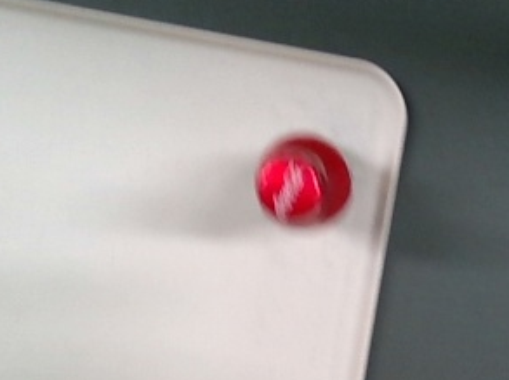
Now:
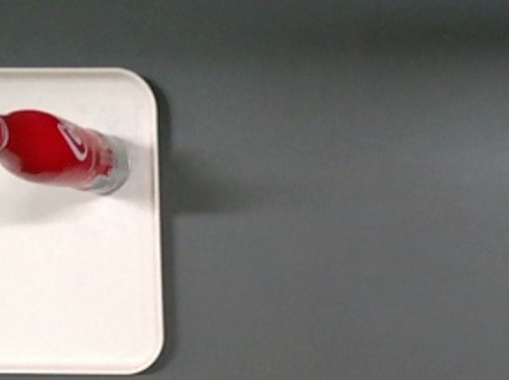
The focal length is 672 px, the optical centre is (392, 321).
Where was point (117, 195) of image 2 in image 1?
[328, 221]
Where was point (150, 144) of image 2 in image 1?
[385, 165]
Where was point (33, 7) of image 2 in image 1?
out of view
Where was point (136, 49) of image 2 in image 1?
[389, 40]
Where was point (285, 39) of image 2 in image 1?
out of view
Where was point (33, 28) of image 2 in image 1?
out of view
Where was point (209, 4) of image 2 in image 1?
out of view
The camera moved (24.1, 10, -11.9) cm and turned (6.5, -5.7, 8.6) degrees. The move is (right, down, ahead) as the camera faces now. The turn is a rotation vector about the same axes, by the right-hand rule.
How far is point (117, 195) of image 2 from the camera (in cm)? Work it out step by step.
In image 1: (328, 221)
Lens distortion: small
With the camera's turn undone = (328, 221) rotated by (-6.5, 5.7, -8.6) degrees = (387, 304)
Shift in x = 387 − 117 = 270 px
Pixels from centre = 387 − 392 = -5 px
Depth = (focal length × move right − pixels from centre × move ahead) ÷ shift = (672 × 24.1 − (-5) × (-11.9)) ÷ 270 = (16195.2 − 59.5) ÷ 270 = 16135.7 ÷ 270 = 59.8 cm
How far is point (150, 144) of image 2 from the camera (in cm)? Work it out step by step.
In image 1: (385, 165)
Lens distortion: small
With the camera's turn undone = (385, 165) rotated by (-6.5, 5.7, -8.6) degrees = (434, 241)
Shift in x = 434 − 150 = 284 px
Pixels from centre = 434 − 392 = 42 px
Depth = (focal length × move right − pixels from centre × move ahead) ÷ shift = (672 × 24.1 − 42 × (-11.9)) ÷ 284 = (16195.2 − (-499.8)) ÷ 284 = 16695 ÷ 284 = 58.8 cm
